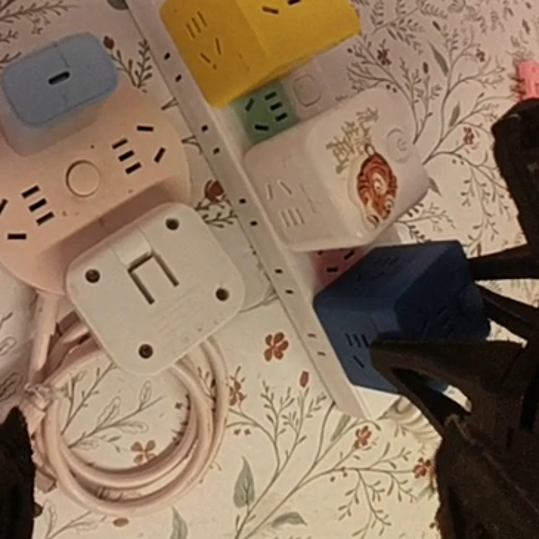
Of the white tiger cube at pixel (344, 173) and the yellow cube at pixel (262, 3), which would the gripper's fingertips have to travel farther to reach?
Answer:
yellow cube
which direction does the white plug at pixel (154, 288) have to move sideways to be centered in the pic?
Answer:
right
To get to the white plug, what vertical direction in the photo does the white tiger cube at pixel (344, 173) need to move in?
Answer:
down
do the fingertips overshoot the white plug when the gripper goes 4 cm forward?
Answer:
No.
